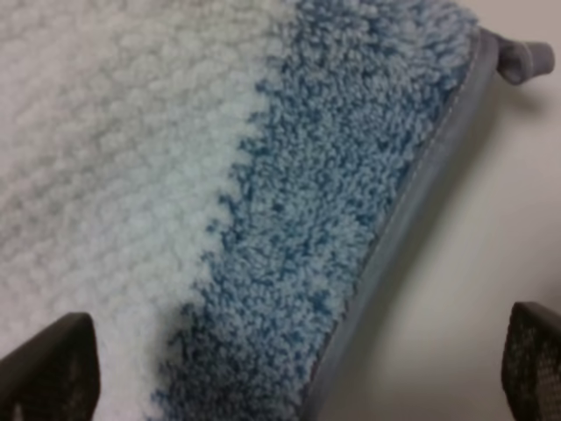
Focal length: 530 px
Input: How far is the small grey tag from where the picture was taken? A rough figure will do.
Output: 15 cm
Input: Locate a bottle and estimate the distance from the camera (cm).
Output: I don't see a bottle.
Input: How far into the scene is point (x=324, y=286), counting from the camera? A rough figure will do.
Output: 14 cm
Input: Point to the towel, then give the depth in cm.
Output: (x=421, y=175), 14 cm
